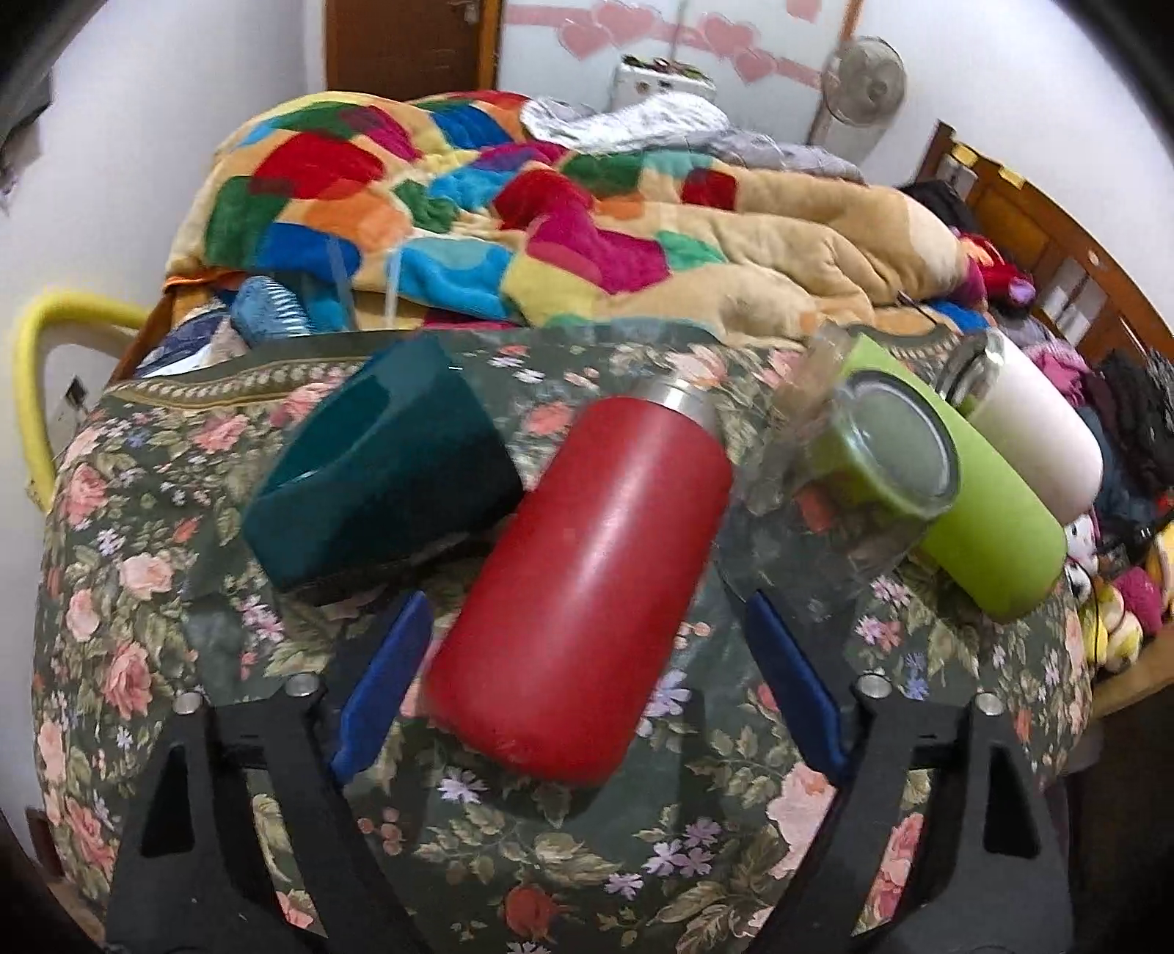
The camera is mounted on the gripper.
Q1. Explaining to a person looking back at the camera: is the teal cup at (382, 470) on their right or left relative to the red cup at (588, 587)?
A1. Right

Q2. After the teal cup at (382, 470) and the red cup at (588, 587) trade places, the teal cup at (382, 470) ends up on which side of where it started in the image, right or left?
A2. Right

